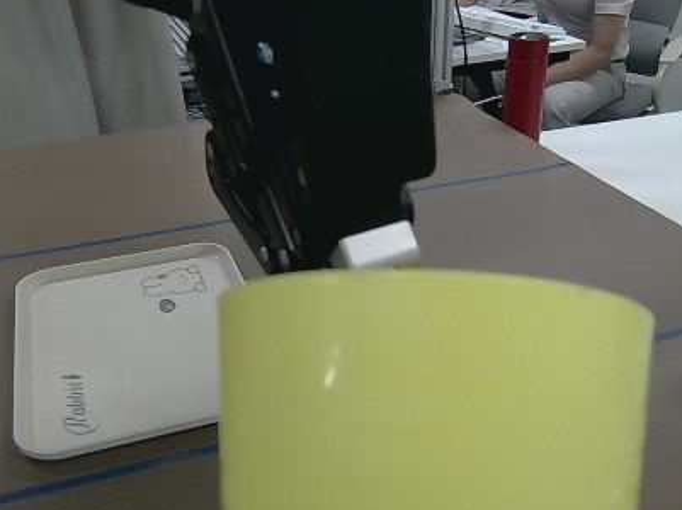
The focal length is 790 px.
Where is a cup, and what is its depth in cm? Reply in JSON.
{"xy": [434, 429], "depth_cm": 11.2}
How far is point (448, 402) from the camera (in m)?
0.111
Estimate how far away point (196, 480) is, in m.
0.573
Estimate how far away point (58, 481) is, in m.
0.577
